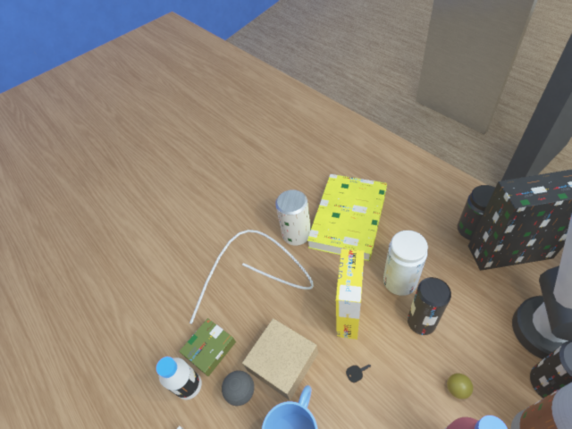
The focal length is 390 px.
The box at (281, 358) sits 26.8 inches from the camera.
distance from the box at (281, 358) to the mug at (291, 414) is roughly 3.6 inches
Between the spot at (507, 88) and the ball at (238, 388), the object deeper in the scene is the spot at (507, 88).
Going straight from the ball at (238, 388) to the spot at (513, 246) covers 22.0 inches.
